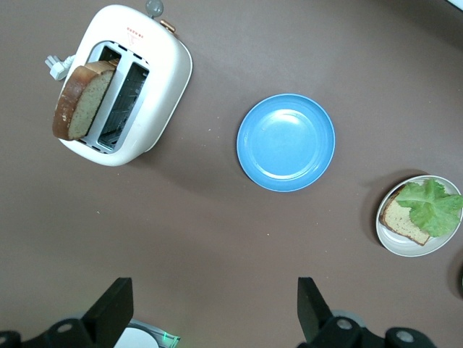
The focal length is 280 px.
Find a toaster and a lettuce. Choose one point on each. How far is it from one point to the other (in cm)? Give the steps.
Toaster: at (150, 80), depth: about 38.9 cm
Lettuce: at (436, 209), depth: about 61.6 cm
Offset across the image: about 60.2 cm
Depth offset = 61.6 - 38.9 = 22.7 cm
Distance = sqrt(offset across the image^2 + depth offset^2) = sqrt(60.2^2 + 22.7^2) = 64.3 cm
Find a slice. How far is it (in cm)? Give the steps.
Location: (87, 85)
Opposite edges: (62, 138), (97, 61)
Apparent span = sqrt((97 - 62)^2 + (138 - 61)^2) = 85 px
True span: about 10.8 cm
Depth = focal length * true span / apparent span = 280 * 10.8 / 85 = 35.6 cm
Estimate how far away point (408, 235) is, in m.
0.641
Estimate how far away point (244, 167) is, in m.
0.576
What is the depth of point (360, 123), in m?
0.581
